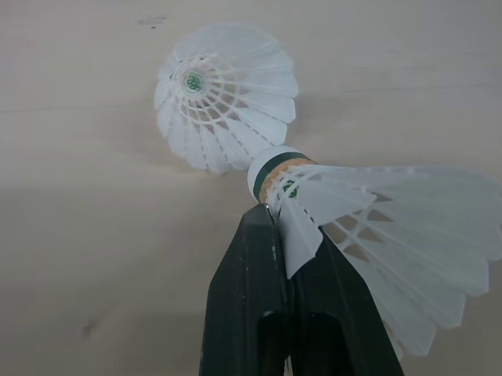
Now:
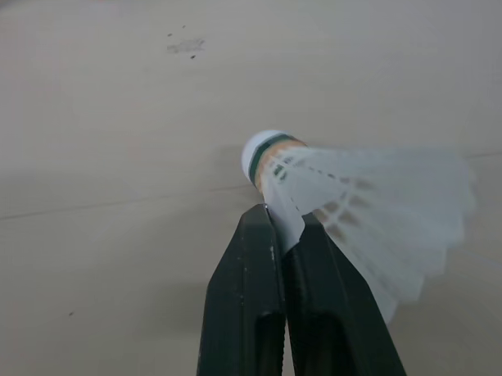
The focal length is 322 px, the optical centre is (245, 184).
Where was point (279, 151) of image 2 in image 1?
moved
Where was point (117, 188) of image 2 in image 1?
[81, 106]
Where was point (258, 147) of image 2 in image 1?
moved
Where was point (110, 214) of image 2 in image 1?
[73, 119]
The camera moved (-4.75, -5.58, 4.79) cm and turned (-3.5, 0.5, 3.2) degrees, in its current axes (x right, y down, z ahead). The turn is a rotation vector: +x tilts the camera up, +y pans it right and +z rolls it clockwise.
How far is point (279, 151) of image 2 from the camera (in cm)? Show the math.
Same point in image 1: it moved, so can't triangulate
Depth ≈ 12.6 cm
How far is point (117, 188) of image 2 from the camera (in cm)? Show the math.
Same point in image 1: (81, 106)
Lens distortion: small
Corrected for the turn = (81, 106) rotated by (3.5, -0.5, -3.2) degrees = (70, 94)
Disparity in y = 94 − 188 = -94 px
Pixels from centre = 94 − 184 = -90 px
Depth = (focal length × move down − pixels from centre × move ahead) / disparity = (322 × (-5.58) − (-90) × 4.79) / (-94) = (-1796.76 − (-431.1)) / (-94) = -1365.66 / (-94) = 14.5 cm
